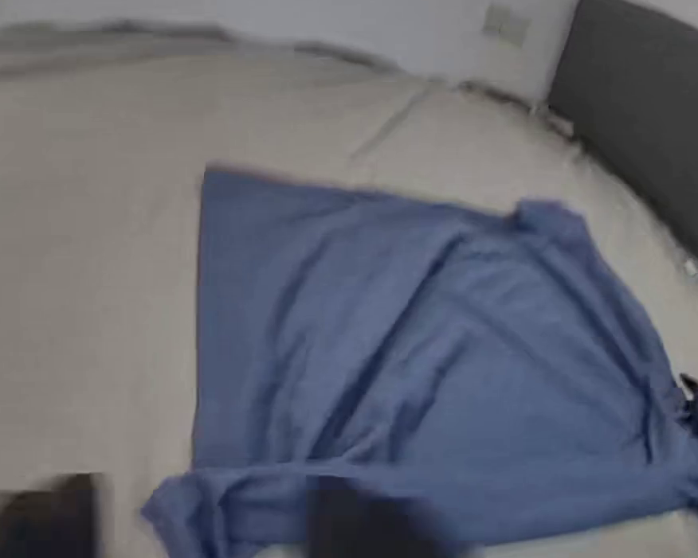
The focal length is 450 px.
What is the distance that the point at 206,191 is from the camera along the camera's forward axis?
1.726ft

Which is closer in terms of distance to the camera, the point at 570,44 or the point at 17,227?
the point at 17,227

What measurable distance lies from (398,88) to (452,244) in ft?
2.561

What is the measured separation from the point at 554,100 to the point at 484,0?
1.410 ft

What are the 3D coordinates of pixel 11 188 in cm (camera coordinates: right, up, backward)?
(-39.4, 11.5, -42.8)

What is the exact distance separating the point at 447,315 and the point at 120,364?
0.326 metres

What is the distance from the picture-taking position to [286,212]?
1.763ft

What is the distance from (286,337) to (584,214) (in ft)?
2.535

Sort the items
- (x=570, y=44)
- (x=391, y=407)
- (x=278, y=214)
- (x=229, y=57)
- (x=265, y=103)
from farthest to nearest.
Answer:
(x=570, y=44), (x=229, y=57), (x=265, y=103), (x=278, y=214), (x=391, y=407)

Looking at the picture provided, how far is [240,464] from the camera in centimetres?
28.6

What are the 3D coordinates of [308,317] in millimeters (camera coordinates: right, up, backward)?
(-36, -35, -411)

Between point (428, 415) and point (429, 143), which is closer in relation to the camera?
point (428, 415)

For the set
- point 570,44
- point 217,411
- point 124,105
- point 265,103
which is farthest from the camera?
point 570,44

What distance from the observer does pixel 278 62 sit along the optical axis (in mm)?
1132

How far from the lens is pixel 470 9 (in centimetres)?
133.5

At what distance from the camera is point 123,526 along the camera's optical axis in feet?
0.734

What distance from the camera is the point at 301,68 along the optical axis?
1.137 meters

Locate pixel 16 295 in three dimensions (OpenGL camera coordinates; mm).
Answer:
(-286, -14, -320)

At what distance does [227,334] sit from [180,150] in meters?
0.353

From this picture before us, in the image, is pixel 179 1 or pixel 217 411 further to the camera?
pixel 179 1

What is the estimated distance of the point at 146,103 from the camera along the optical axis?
709 mm

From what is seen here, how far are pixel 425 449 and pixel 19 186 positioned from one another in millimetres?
525

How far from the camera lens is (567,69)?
4.696 feet
